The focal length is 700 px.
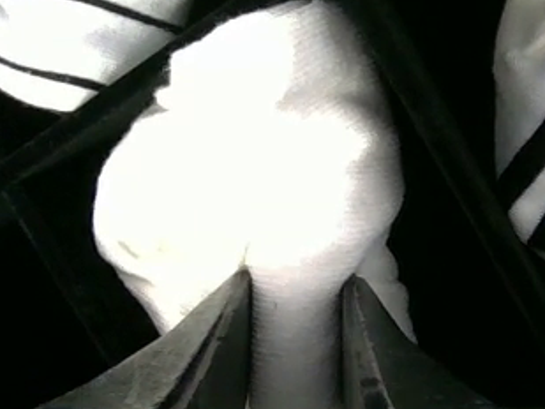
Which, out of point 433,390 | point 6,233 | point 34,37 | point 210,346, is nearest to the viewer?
point 433,390

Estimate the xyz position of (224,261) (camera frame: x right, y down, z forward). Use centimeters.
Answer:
(-0.9, 1.1, 13.2)

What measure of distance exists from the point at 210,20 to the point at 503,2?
7.0cm

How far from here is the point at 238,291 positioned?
0.13 m

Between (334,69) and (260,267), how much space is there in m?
0.04

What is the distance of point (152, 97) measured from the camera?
0.422 ft

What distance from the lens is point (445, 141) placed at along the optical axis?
0.12 metres

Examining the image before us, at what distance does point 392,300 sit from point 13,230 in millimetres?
92

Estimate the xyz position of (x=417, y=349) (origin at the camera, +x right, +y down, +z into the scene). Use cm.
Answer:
(2.1, 2.1, 10.1)

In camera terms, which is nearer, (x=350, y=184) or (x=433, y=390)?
(x=433, y=390)

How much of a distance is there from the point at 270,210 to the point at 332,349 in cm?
3.1

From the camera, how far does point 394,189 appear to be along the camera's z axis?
132 millimetres

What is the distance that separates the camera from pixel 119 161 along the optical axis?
0.441ft

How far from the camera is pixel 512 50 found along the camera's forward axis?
0.456ft

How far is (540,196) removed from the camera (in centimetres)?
13.7

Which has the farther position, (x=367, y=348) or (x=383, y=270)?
(x=383, y=270)

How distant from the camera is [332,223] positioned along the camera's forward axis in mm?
125

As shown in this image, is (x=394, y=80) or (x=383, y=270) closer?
(x=394, y=80)

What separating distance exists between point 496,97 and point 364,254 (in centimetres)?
4.8

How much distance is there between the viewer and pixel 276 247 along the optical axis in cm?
12.7

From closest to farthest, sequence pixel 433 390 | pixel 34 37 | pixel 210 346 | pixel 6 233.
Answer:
pixel 433 390, pixel 210 346, pixel 34 37, pixel 6 233

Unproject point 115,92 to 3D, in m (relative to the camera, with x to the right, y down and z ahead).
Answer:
(-0.028, -0.020, 0.127)

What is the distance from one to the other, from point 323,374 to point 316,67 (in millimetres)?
59
